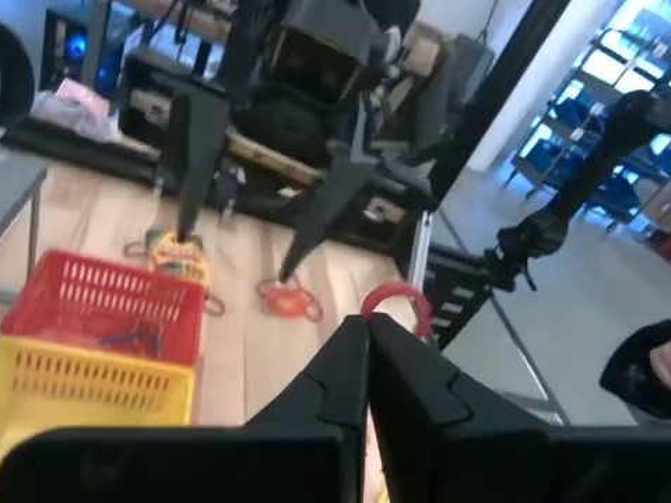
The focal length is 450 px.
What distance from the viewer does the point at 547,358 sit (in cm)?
250.9

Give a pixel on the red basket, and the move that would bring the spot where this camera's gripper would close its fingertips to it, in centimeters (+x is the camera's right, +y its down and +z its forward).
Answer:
[104,315], offset (-24.5, 4.5, 34.7)

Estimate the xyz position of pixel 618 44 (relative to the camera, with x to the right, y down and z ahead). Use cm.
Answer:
(275.0, -201.6, 441.2)

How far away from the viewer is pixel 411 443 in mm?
69

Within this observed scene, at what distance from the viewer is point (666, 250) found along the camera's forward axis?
16.669 feet

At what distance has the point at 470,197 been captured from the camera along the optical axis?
3973mm

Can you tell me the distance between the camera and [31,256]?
0.399 m

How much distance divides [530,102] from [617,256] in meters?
1.871

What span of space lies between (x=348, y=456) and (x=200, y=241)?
2.000 feet

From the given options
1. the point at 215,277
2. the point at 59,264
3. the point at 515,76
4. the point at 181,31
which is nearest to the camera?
the point at 59,264

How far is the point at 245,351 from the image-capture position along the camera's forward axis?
505 millimetres

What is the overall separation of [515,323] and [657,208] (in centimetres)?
339.4

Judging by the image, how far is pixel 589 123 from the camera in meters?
4.404

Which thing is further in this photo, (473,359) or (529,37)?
(473,359)

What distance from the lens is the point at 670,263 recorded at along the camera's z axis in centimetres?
536.4

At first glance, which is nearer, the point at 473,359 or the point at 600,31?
the point at 473,359

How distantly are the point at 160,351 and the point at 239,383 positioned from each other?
8.7cm

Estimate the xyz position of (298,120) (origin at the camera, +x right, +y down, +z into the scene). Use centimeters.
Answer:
(-2.1, -7.5, 26.2)
